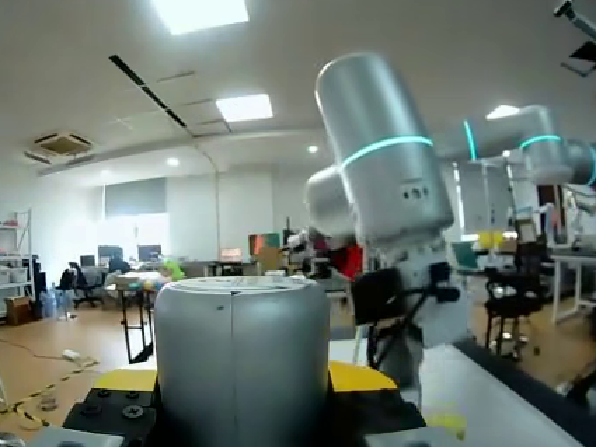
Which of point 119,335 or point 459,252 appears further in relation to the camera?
point 119,335

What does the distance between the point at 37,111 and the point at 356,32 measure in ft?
10.747

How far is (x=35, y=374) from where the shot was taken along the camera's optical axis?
1456 millimetres

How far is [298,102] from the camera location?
333.1cm

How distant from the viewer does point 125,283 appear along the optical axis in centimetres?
196.0

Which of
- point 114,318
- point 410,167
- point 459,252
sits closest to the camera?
point 410,167

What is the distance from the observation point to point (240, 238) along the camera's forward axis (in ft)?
15.984

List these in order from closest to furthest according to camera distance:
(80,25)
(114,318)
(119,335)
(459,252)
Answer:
(80,25), (459,252), (119,335), (114,318)

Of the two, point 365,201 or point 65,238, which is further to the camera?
point 65,238

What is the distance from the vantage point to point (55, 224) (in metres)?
3.964

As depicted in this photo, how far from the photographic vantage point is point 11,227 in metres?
2.892

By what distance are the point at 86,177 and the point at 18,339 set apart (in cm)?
326.2

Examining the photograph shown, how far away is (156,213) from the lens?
15.578 ft

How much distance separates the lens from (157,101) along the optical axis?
275.9 cm

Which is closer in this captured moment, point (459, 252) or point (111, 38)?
point (111, 38)

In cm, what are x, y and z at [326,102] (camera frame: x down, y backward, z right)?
(-12.0, -27.9, 3.1)

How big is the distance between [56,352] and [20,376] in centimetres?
67.9

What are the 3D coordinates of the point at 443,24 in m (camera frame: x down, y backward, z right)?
(-1.616, -1.818, 1.273)

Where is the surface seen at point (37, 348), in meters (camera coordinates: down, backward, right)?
(1.288, -1.952, -2.616)

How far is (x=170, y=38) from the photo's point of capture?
1.821 metres

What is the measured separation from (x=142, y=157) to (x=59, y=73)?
7.998ft

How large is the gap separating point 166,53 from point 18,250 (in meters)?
3.936

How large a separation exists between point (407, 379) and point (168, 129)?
13.373 ft
